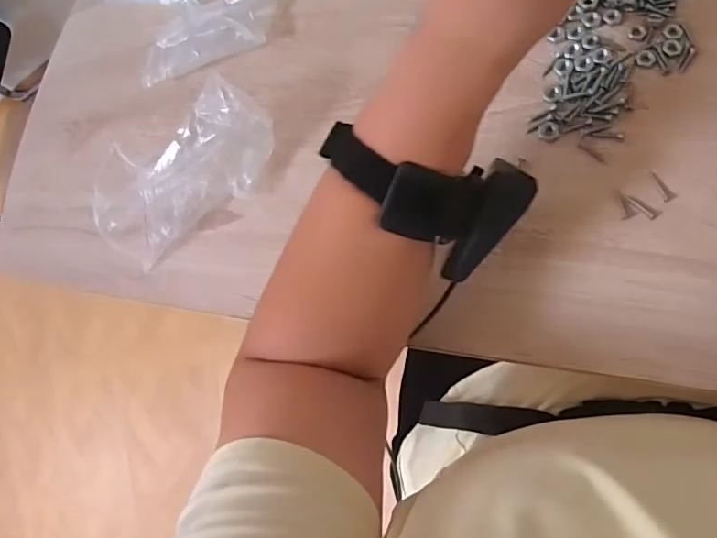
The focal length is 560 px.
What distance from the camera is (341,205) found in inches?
11.07

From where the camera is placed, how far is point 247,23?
47.1 cm

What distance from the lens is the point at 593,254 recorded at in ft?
1.116

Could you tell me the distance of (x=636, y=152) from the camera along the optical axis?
33.7cm

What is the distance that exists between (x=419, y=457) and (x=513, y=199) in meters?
0.279

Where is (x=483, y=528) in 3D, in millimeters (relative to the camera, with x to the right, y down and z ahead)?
(44, 100, 198)

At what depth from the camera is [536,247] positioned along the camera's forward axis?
35.7cm

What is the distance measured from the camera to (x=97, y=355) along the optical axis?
1612mm

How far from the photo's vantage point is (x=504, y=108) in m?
0.381

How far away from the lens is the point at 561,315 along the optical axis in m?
0.347

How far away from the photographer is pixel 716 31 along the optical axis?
0.324 m

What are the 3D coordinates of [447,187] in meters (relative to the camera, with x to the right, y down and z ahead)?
(0.042, -0.040, 0.275)

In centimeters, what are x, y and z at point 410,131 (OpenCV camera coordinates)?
(2.2, -6.4, 26.0)
